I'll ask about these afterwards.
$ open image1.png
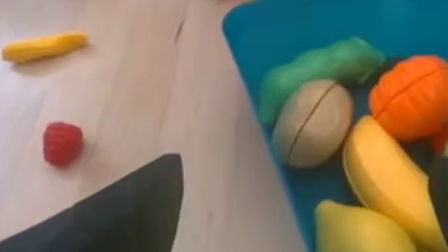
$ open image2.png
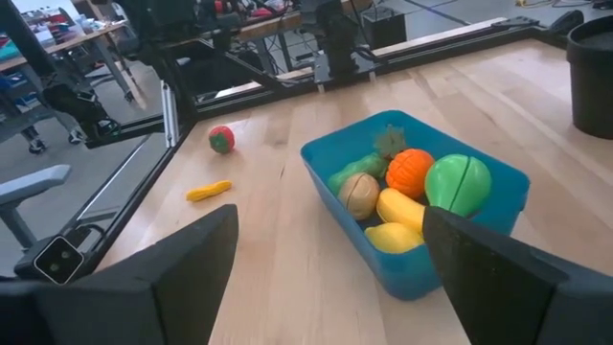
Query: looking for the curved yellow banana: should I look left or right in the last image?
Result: left
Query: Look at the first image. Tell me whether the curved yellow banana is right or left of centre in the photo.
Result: right
